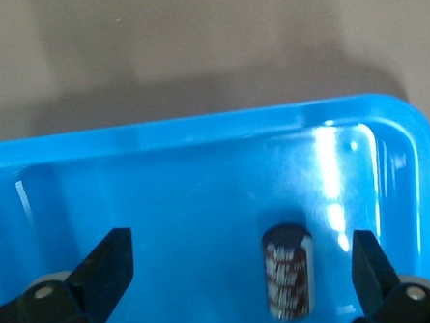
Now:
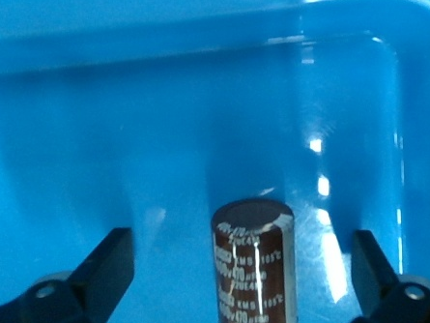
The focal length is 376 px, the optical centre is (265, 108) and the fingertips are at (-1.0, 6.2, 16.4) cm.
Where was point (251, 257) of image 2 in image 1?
[288, 265]
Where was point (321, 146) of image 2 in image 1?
[328, 190]
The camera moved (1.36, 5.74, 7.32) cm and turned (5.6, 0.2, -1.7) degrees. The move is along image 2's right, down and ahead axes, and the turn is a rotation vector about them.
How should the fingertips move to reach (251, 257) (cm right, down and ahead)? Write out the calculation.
In image 1: (288, 265)
Lens distortion: small
With the camera's turn undone = (288, 265) rotated by (-5.6, -0.2, 1.7) degrees = (282, 311)
Shift in y = 311 - 257 = 54 px
Pixels from centre = 311 - 108 = 203 px
Depth = (focal length × move down - pixels from centre × move ahead) / shift = (376 × 5.74 - 203 × 7.32) / 54 = (2158.24 - 1485.96) / 54 = 672.28 / 54 = 12.4 cm
Right of the camera = (x - centre x) × depth / focal length = (251 - 265) × 12.4 / 376 = -0.5 cm
Down from the camera = (y - centre y) × depth / focal length = (257 - 108) × 12.4 / 376 = 4.9 cm
From the fingertips = (right, down, depth) - fingertips = (-0.5, 4.9, 12.4) - (-1.0, 6.2, 16.4) = (0.5, -1.3, -4.0) cm
Between the fingers? maybe
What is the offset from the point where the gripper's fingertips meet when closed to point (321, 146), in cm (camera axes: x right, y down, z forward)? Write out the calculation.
In image 1: (328, 190)
Lens distortion: small
With the camera's turn undone = (328, 190) rotated by (-5.6, -0.2, 1.7) degrees = (325, 231)
Shift in y = 231 - 146 = 85 px
Pixels from centre = 231 - 108 = 123 px
Depth = (focal length × move down - pixels from centre × move ahead) / shift = (376 × 5.74 - 123 × 7.32) / 85 = (2158.24 - 900.36) / 85 = 1257.88 / 85 = 14.8 cm
Right of the camera = (x - centre x) × depth / focal length = (321 - 265) × 14.8 / 376 = 2.2 cm
Down from the camera = (y - centre y) × depth / focal length = (146 - 108) × 14.8 / 376 = 1.5 cm
From the fingertips = (right, down, depth) - fingertips = (2.2, 1.5, 14.8) - (-1.0, 6.2, 16.4) = (3.2, -4.7, -1.6) cm
Between the fingers? no
